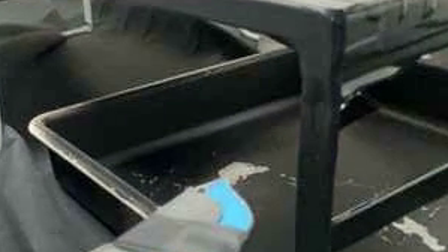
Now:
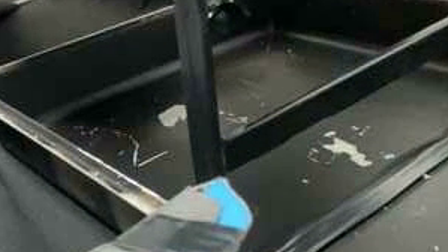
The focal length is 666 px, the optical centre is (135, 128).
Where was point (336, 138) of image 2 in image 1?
[405, 217]
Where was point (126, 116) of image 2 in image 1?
[185, 168]
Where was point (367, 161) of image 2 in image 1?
[440, 245]
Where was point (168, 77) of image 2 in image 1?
[228, 131]
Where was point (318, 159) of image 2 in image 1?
[389, 239]
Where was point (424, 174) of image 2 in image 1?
out of view
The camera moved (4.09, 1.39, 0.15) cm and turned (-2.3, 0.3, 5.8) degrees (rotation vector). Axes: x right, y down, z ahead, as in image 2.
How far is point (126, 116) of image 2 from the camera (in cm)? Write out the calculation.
In image 1: (185, 168)
Lens distortion: small
Without the rotation = (185, 168) rotated by (2.3, -0.3, -5.8) degrees = (184, 136)
Parallax in x = 184 - 126 = 58 px
Pixels from centre = 184 - 135 = 49 px
Depth = (focal length · move right - pixels from centre · move ahead) / parallax = (666 · 4.09 - 49 · 0.15) / 58 = (2723.94 - 7.35) / 58 = 2716.59 / 58 = 46.8 cm
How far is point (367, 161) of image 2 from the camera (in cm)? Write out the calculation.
In image 1: (440, 245)
Lens distortion: too large to triangulate
Depth by eye ≈ 37.1 cm
